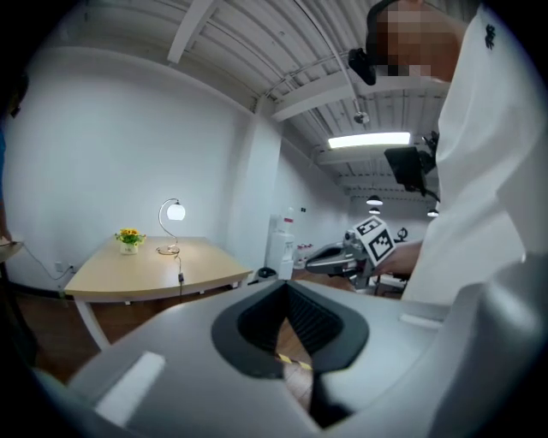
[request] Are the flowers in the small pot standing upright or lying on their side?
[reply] The flowers are standing upright in their pot.
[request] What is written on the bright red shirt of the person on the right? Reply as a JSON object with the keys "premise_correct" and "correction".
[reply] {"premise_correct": false, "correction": "The person on the right is wearing a white top, not a bright red one."}
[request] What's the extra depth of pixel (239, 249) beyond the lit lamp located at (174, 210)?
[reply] 0.71 m
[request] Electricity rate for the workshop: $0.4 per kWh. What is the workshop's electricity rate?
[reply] The electricity rate is $0.4 per kWh.
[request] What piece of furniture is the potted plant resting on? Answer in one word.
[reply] Table
